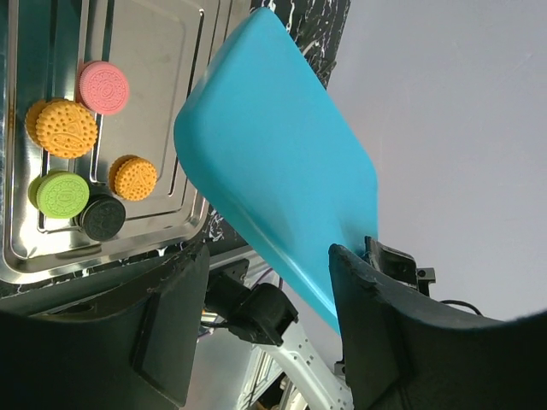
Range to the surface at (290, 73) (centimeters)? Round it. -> 20 cm
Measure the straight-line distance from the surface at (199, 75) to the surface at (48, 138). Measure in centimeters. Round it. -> 19 cm
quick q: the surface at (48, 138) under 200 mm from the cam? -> no
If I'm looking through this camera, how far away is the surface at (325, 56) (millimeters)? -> 645 mm
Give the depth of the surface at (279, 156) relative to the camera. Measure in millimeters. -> 160 mm
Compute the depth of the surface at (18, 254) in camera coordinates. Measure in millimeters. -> 286 mm
